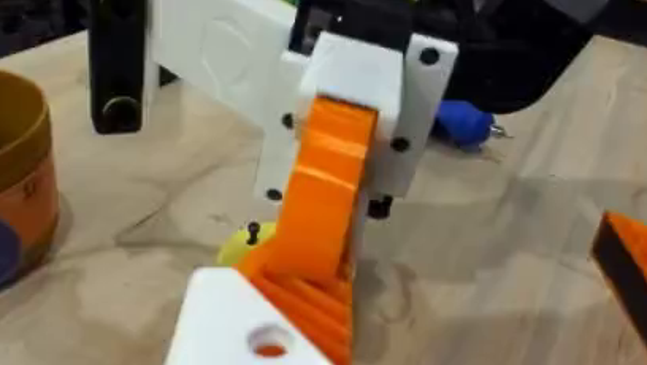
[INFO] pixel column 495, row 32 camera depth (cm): 30.3
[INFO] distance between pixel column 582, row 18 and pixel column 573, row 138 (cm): 33.8
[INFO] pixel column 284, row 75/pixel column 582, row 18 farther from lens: pixel column 582, row 18
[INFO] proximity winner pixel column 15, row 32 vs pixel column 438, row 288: pixel column 438, row 288
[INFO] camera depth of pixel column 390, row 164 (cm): 24.7
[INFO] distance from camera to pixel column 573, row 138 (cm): 61.2
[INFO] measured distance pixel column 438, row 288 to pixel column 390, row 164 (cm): 18.7
